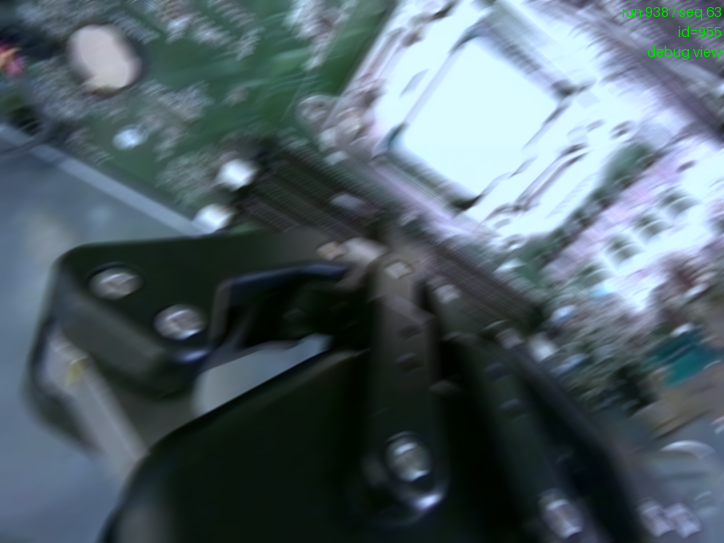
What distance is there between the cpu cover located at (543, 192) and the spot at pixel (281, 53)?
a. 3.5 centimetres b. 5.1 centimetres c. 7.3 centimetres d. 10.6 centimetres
d.
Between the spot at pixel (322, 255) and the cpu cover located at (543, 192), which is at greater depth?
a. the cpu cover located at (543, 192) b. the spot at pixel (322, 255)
a.
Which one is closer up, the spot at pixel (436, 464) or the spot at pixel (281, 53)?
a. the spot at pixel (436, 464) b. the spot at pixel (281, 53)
a.
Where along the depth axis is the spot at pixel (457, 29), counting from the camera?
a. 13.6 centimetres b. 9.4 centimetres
a.
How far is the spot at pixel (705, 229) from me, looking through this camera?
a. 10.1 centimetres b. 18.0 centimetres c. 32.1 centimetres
b.
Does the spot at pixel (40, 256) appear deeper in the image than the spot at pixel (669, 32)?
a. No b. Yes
b.
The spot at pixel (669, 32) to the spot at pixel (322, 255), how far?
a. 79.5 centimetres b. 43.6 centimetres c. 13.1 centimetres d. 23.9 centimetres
c.
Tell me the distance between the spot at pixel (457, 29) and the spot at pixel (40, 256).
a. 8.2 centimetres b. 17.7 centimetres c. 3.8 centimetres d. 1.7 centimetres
b.
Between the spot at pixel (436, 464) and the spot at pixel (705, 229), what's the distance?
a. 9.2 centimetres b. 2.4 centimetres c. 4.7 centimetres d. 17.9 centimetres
d.
